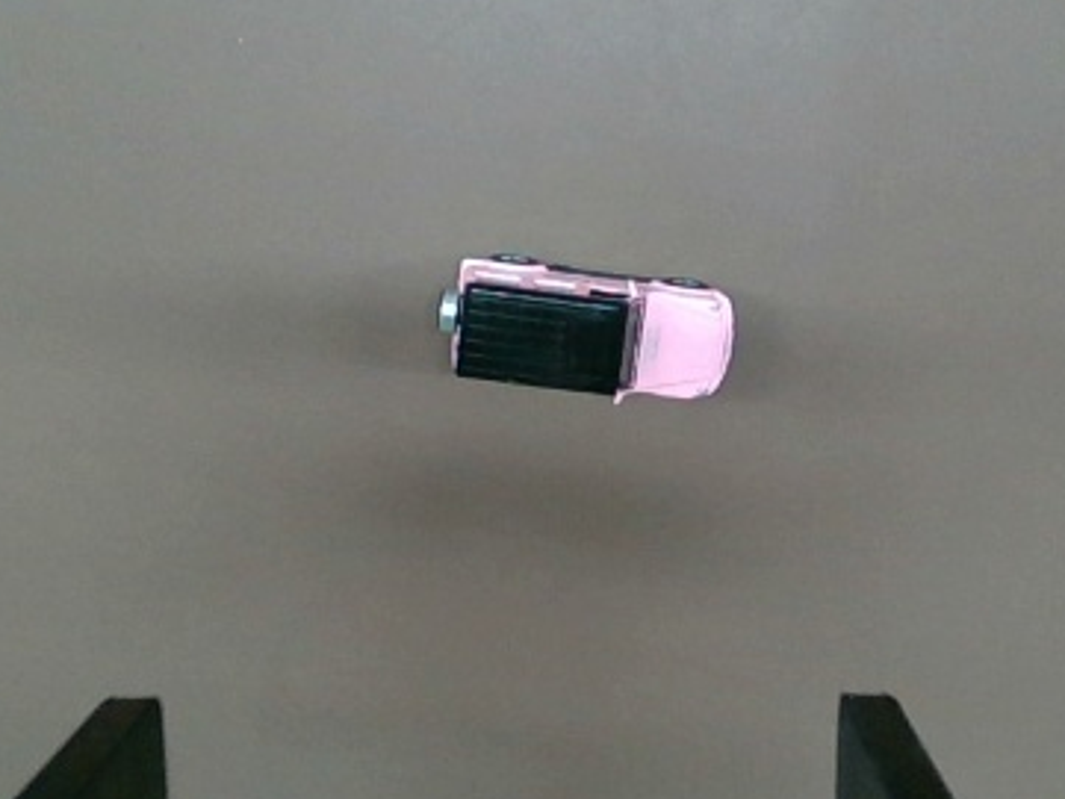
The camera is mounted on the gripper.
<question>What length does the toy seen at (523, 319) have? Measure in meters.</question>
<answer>0.127 m</answer>
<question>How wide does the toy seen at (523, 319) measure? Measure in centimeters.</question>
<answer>5.2 cm</answer>
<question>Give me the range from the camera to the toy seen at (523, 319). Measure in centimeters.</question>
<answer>48.1 cm</answer>
